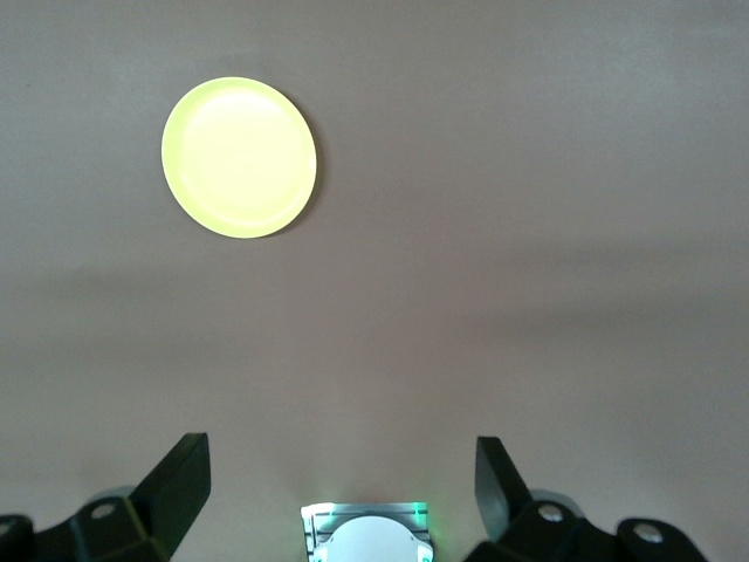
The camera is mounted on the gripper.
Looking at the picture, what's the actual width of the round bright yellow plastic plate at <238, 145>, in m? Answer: around 0.18 metres
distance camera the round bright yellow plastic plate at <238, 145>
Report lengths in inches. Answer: around 21 inches
